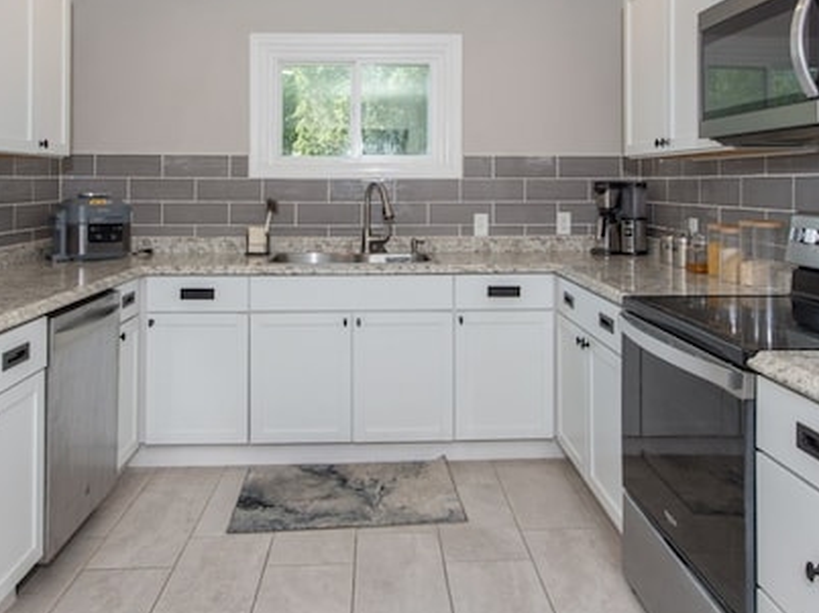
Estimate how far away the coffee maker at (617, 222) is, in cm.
336.3
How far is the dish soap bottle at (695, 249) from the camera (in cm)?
286.6
